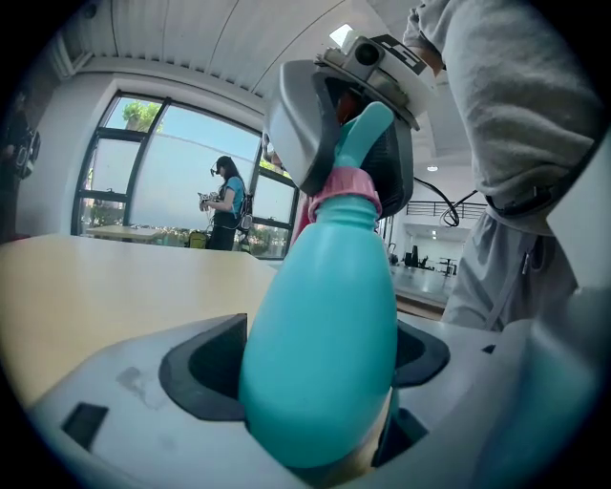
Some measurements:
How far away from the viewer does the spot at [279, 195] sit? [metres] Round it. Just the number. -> 2.7
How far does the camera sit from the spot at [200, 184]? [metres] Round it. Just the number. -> 1.8
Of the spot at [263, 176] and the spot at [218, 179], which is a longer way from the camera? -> spot at [263, 176]
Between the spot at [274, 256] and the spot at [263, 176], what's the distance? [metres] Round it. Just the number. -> 1.6
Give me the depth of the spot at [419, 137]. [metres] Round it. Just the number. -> 1.7
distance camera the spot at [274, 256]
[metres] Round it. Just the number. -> 2.9
